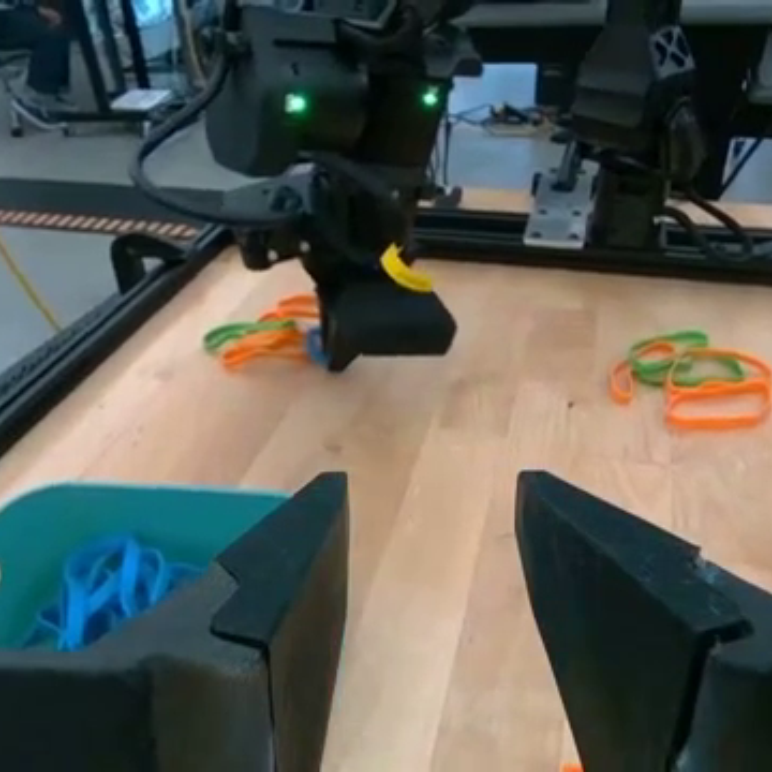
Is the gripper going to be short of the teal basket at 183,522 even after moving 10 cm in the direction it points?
yes
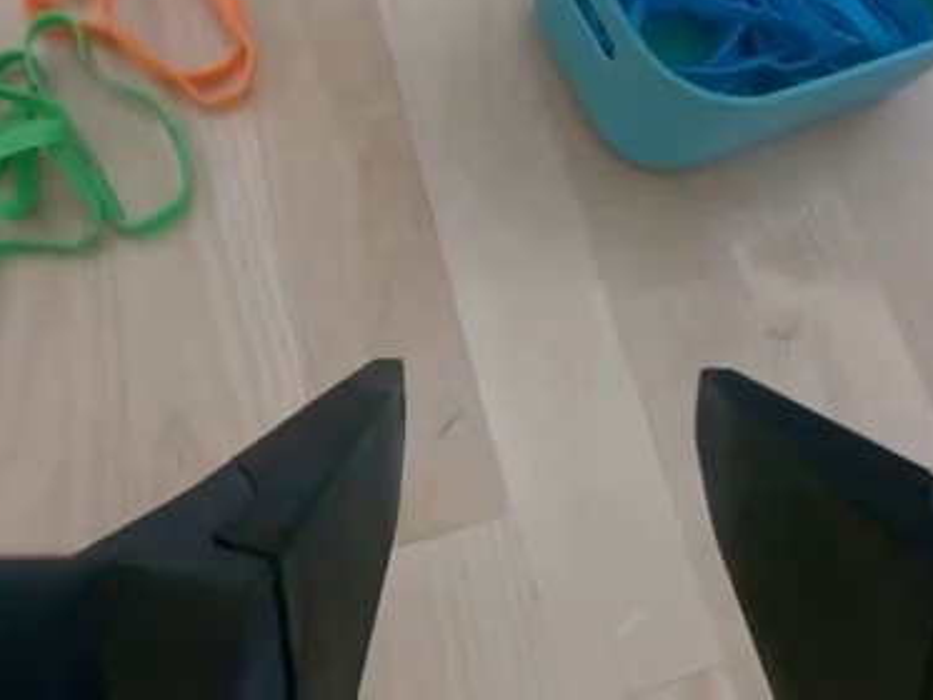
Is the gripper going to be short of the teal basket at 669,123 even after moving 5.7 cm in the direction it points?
yes
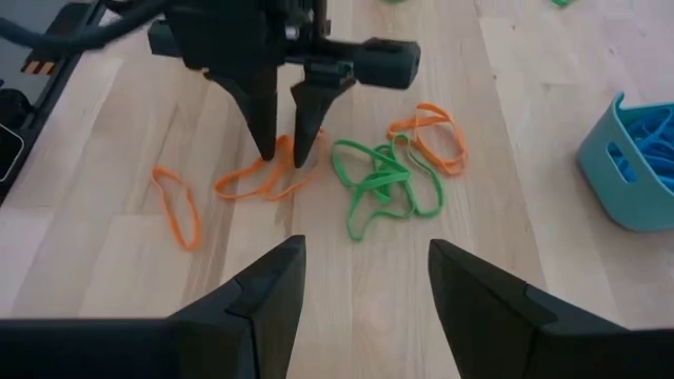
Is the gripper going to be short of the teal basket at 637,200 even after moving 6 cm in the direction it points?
yes
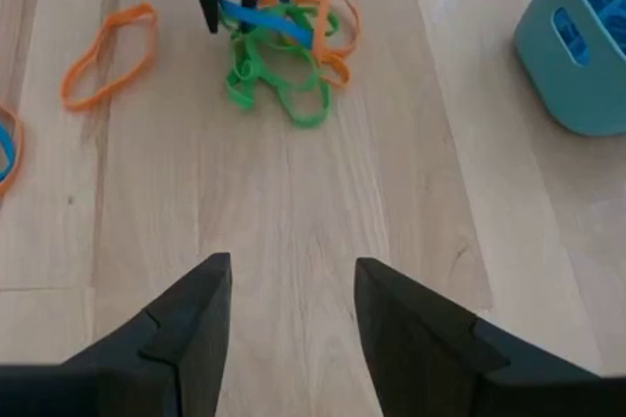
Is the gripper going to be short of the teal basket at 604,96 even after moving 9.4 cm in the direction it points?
yes
